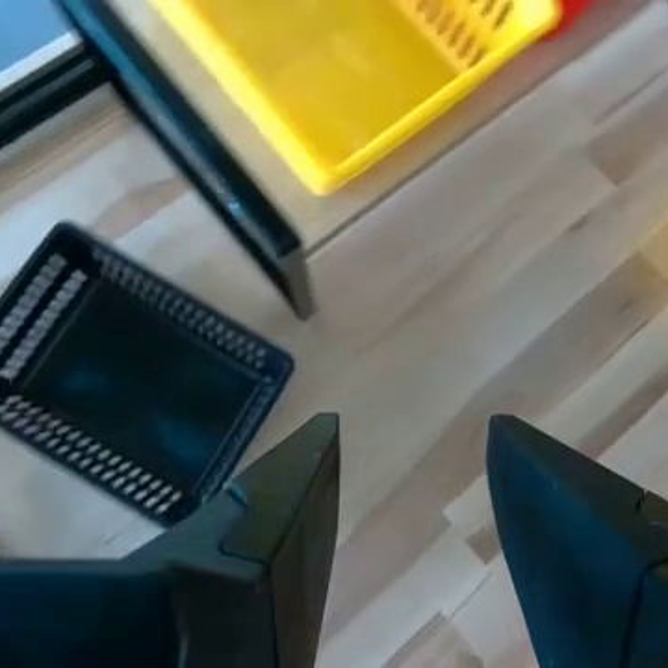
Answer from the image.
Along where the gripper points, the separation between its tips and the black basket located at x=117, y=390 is 24.1 centimetres.
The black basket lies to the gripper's left.
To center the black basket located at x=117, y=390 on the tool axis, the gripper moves 16.7 centimetres left and 10.1 centimetres down.
